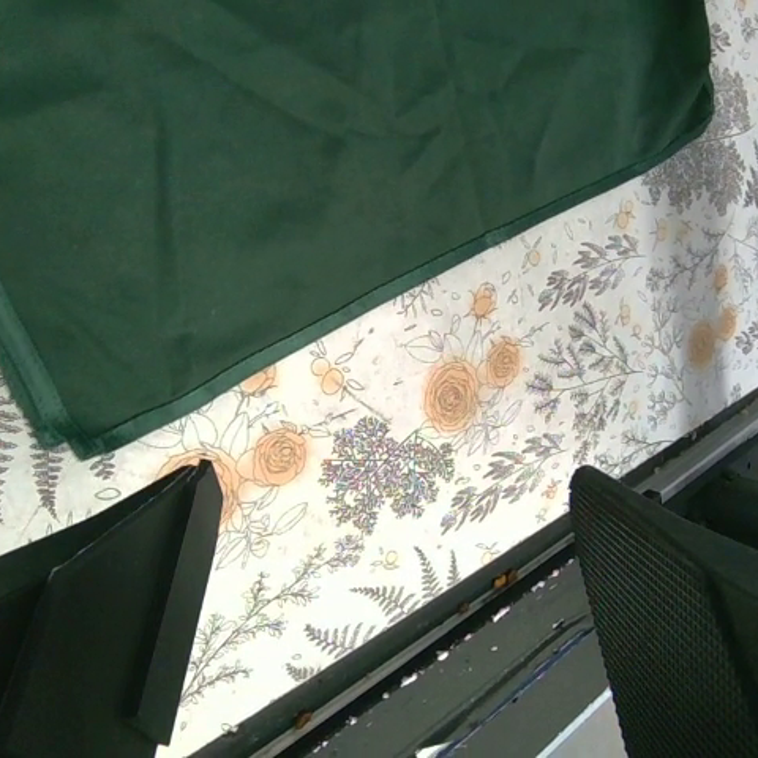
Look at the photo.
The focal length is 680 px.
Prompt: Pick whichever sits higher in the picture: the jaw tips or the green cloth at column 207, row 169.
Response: The green cloth at column 207, row 169 is higher in the picture.

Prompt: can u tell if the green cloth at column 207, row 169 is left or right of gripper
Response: Should be left.

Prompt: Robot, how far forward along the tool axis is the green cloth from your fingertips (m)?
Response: 0.157 m in the pointing direction.

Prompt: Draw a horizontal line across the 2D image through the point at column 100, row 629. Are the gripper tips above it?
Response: Yes.

